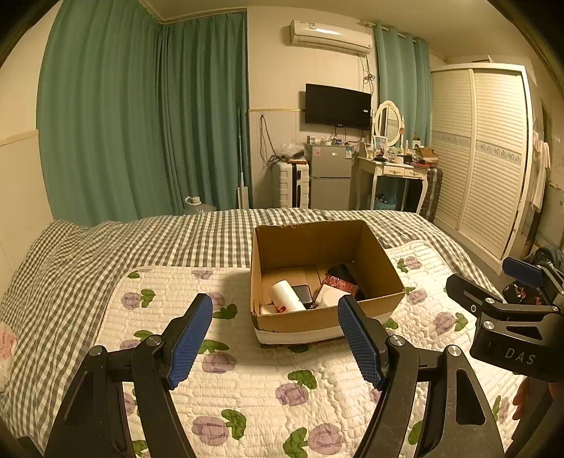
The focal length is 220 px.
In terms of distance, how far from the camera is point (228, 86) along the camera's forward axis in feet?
5.843

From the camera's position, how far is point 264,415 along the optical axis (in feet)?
0.705

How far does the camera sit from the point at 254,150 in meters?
2.104

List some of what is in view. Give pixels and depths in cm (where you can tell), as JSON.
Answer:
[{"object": "white cylinder", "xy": [286, 295], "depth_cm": 31.7}, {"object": "white dressing table", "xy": [396, 169], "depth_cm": 181.3}, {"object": "louvred wardrobe", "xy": [486, 158]}, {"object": "grey checked sheet", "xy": [176, 240], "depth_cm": 51.5}, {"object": "small fridge", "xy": [329, 178], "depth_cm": 191.3}, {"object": "open cardboard box", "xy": [329, 319], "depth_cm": 26.7}]

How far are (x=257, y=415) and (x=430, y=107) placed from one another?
10.495ft

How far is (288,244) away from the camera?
42.3 cm

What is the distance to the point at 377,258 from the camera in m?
0.354

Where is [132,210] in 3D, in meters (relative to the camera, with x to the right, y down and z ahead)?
(-1.076, -0.232, 1.393)

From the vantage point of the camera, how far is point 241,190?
7.545 feet

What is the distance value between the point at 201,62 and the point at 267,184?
1.593 m

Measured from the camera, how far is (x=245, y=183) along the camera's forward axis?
7.480 ft

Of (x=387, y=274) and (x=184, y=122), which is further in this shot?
(x=184, y=122)

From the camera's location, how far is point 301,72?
173.1 centimetres

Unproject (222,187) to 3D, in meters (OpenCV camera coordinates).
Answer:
(-0.564, -0.589, 2.275)

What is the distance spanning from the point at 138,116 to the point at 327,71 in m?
1.901

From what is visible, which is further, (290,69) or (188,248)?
(290,69)

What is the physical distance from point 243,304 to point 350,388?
23.6 cm

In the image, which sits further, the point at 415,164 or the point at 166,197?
the point at 166,197
